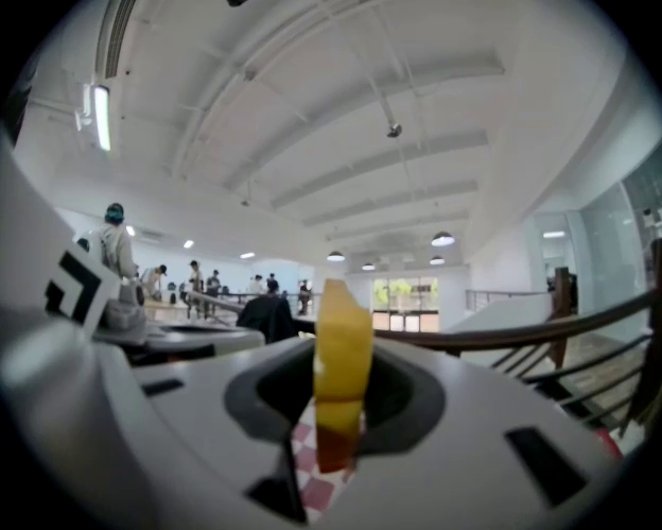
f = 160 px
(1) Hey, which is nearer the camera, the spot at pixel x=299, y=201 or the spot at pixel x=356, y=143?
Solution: Between the spot at pixel x=299, y=201 and the spot at pixel x=356, y=143, the lens is nearest to the spot at pixel x=356, y=143.
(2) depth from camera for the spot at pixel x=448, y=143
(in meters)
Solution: The spot at pixel x=448, y=143 appears at a camera distance of 1.96 meters.
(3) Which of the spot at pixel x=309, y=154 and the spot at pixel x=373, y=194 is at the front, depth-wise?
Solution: The spot at pixel x=309, y=154 and the spot at pixel x=373, y=194 differ in depth, and the closer of them is the spot at pixel x=309, y=154.
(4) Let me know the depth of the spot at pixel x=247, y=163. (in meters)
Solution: The range from the camera to the spot at pixel x=247, y=163 is 2.60 meters.
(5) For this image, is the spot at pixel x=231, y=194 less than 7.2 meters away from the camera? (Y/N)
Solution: Y
